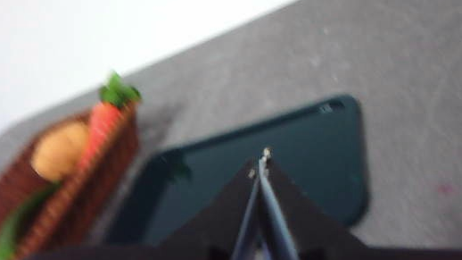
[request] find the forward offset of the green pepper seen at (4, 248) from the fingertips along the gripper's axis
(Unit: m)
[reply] Approximately 0.242 m.
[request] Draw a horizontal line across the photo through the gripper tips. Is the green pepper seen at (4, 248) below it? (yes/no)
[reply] Yes.
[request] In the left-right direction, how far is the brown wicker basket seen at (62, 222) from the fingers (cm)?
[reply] Left by 18.5 cm.
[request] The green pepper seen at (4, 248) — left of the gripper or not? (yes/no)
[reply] Yes.
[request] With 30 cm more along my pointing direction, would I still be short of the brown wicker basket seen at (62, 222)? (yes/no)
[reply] No.
